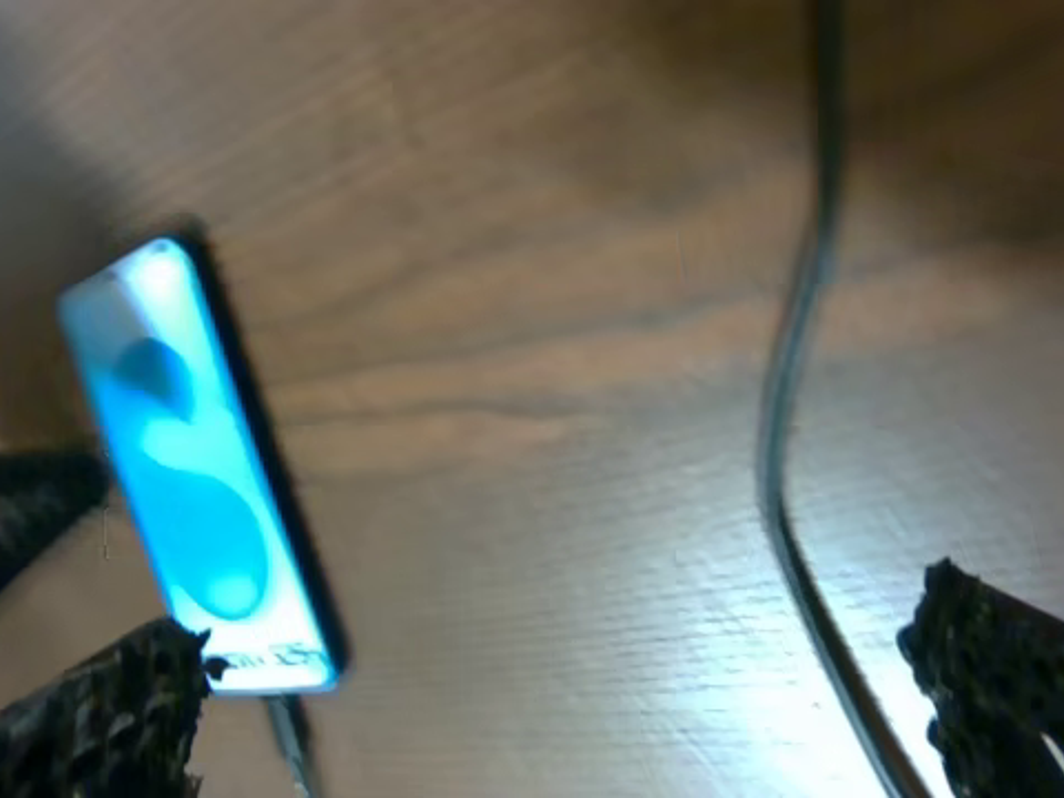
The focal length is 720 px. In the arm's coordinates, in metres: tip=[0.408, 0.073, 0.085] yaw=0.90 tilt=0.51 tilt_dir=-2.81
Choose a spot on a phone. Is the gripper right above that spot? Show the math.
Phone: at (147, 322)
Spot straight below the gripper: (690, 480)
Offset right in the picture ≈ -0.174 m
Offset up in the picture ≈ 0.034 m
Picture right, in the arm's axes = (cos(yaw), sin(yaw)) = (cos(0.90), sin(0.90)) = (0.622, 0.783)
Picture up, in the arm's axes = (-sin(yaw), cos(yaw)) = (-0.783, 0.622)
Move = offset right * picture right + offset up * picture up = -0.174 * (0.622, 0.783) + 0.034 * (-0.783, 0.622) = (-0.135, -0.115) m
Target = tip + move = (0.408, 0.073) + (-0.135, -0.115) = (0.273, -0.042) m
Length of the move = sqrt((-0.135)^2 + (-0.115)^2) = 0.177 m
Lined up (within 0.02 m)? 0.177 >= 0.02, so no
